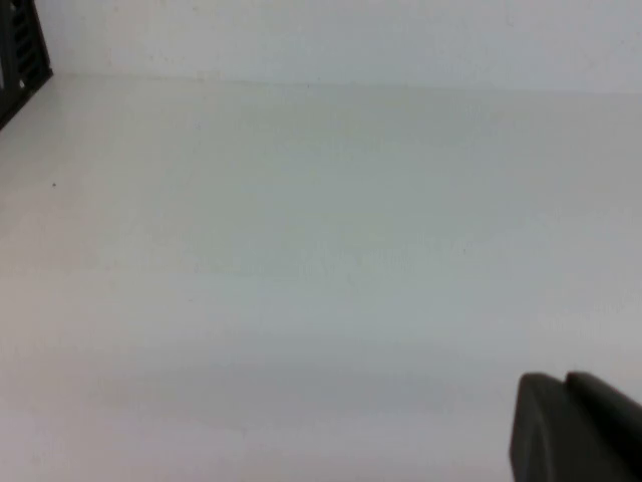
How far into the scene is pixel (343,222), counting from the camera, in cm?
42.4 cm
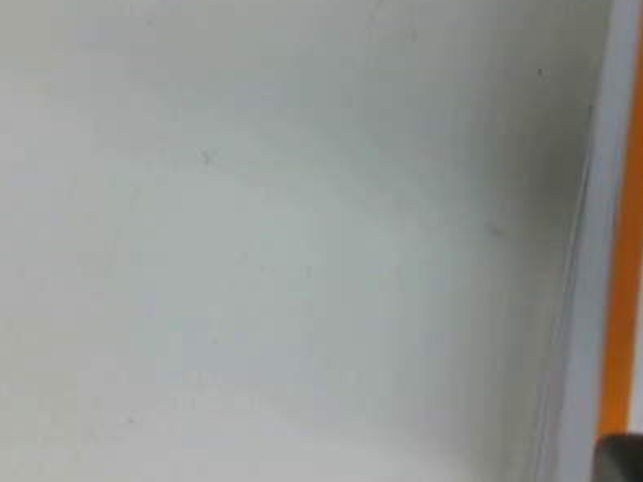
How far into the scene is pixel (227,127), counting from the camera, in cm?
28.6 cm
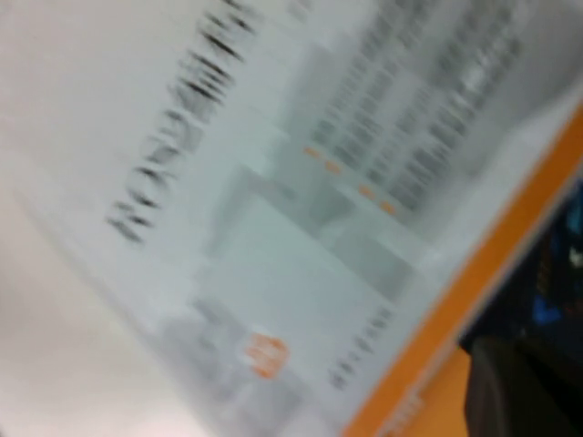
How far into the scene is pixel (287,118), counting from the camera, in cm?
20.5 cm
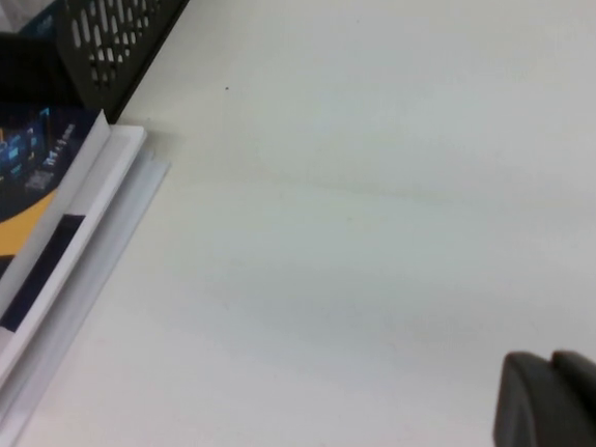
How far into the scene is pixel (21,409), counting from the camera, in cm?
34.3 cm
